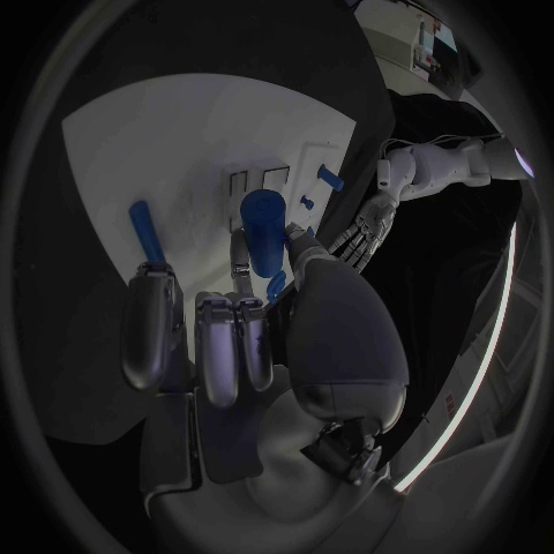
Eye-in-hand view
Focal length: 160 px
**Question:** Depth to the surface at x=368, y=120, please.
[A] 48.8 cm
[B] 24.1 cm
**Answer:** B

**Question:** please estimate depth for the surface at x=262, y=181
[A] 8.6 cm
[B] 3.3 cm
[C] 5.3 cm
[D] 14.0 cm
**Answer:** D

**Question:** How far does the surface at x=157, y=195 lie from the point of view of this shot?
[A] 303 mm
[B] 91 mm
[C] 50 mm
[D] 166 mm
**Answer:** B

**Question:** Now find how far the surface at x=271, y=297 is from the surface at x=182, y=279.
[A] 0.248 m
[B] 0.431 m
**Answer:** A

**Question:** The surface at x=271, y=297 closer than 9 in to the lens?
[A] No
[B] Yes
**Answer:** A

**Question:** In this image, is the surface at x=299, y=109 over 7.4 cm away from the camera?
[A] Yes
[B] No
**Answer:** A

